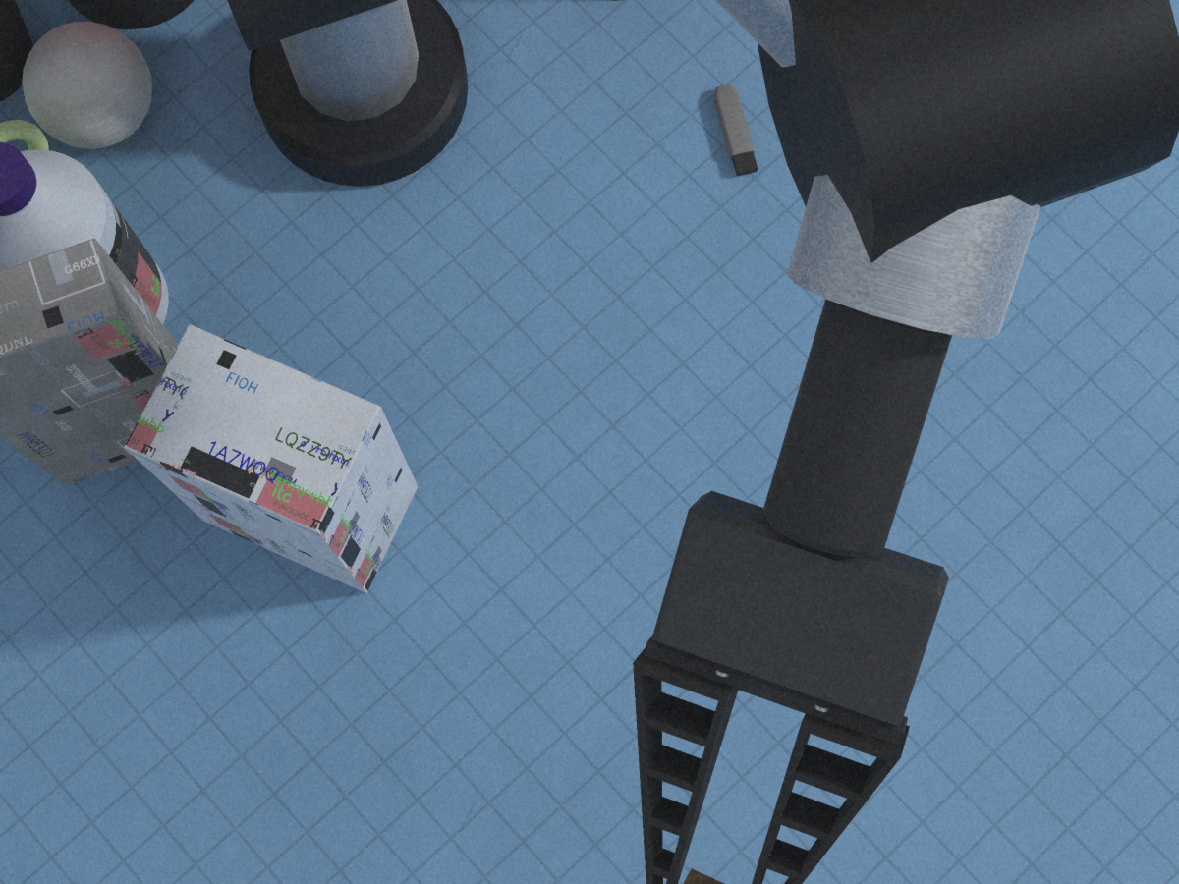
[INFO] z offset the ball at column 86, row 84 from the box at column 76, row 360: 0.138 metres
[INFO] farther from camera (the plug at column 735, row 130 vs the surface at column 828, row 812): The plug at column 735, row 130
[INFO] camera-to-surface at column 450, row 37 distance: 0.926 metres
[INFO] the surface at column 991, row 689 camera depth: 0.870 metres
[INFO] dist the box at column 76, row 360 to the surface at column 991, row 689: 0.470 metres
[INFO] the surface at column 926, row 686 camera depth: 0.871 metres
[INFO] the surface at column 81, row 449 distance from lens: 0.858 metres
